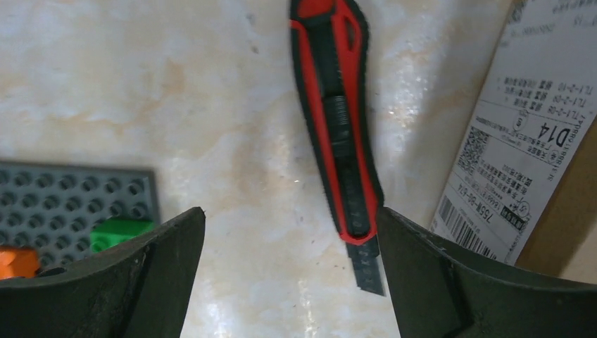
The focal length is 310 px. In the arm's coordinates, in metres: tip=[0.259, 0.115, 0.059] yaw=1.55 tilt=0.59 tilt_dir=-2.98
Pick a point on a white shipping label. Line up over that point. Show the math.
White shipping label: at (524, 127)
Where the gripper would land: (300, 182)
Error right in the picture ~ 0.092 m
Error up in the picture ~ 0.046 m
Picture right, in the arm's axes = (cos(yaw), sin(yaw)) = (cos(1.55), sin(1.55)) = (0.021, 1.000)
Picture up, in the arm's axes = (-sin(yaw), cos(yaw)) = (-1.000, 0.021)
Move = error right * picture right + error up * picture up = 0.092 * (0.021, 1.000) + 0.046 * (-1.000, 0.021) = (-0.044, 0.093) m
Goal = tip + move = (0.259, 0.115) + (-0.044, 0.093) = (0.215, 0.208) m
Distance to move = sqrt((-0.044)**2 + 0.093**2) = 0.103 m
Lined up before the move (within 0.02 m)? 0.103 >= 0.02, so no
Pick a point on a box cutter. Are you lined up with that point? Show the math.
Box cutter: at (338, 120)
Where the gripper would land: (300, 182)
Error right in the picture ~ 0.021 m
Error up in the picture ~ 0.041 m
Picture right, in the arm's axes = (cos(yaw), sin(yaw)) = (cos(1.55), sin(1.55)) = (0.021, 1.000)
Picture up, in the arm's axes = (-sin(yaw), cos(yaw)) = (-1.000, 0.021)
Move = error right * picture right + error up * picture up = 0.021 * (0.021, 1.000) + 0.041 * (-1.000, 0.021) = (-0.041, 0.022) m
Goal = tip + move = (0.259, 0.115) + (-0.041, 0.022) = (0.218, 0.137) m
Distance to move = sqrt((-0.041)**2 + 0.022**2) = 0.047 m
Lined up (within 0.02 m)? 0.047 >= 0.02, so no
